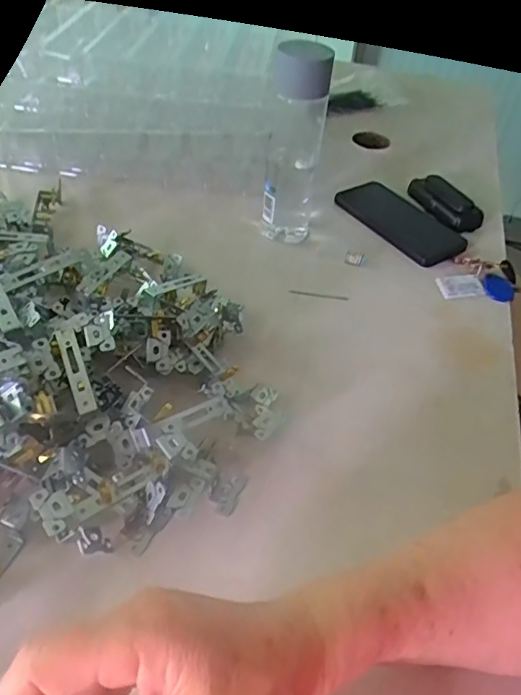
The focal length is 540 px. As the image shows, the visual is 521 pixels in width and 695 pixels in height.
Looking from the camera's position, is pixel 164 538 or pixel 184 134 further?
pixel 184 134

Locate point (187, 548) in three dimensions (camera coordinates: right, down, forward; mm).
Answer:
(-51, 139, 376)

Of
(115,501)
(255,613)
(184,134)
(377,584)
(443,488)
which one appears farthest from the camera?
(184,134)

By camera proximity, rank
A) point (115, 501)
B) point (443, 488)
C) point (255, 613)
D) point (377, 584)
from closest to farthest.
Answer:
point (255, 613), point (377, 584), point (115, 501), point (443, 488)

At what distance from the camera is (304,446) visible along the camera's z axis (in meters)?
0.45

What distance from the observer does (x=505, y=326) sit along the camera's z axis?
561 millimetres

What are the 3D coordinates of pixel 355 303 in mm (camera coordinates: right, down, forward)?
(99, -46, 569)

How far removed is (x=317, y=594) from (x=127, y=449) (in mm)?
180

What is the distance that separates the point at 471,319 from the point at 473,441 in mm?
185

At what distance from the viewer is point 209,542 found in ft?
1.25

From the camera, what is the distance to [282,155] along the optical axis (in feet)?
1.91

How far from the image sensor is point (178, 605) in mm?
239

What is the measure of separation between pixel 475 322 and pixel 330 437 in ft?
0.80

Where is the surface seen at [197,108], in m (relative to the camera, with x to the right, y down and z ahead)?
(-0.075, -0.285, 0.647)

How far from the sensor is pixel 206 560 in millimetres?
373

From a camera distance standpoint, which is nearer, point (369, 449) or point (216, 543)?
point (216, 543)

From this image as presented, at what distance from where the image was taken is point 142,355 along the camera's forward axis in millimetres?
461

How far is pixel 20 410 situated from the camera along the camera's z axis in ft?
1.15

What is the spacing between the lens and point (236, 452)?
1.400 ft

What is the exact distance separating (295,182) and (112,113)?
0.786 feet

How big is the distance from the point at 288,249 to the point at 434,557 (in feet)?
1.36

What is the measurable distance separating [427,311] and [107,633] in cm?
46.3
